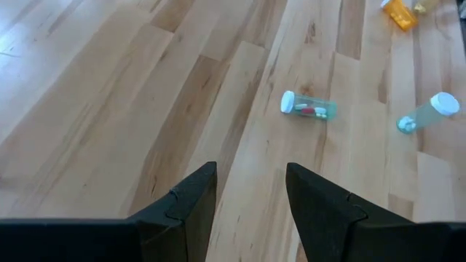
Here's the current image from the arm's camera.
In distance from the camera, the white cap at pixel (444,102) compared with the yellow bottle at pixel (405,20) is closer.
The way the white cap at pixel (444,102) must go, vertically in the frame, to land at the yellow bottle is up.
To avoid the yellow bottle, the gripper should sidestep left.
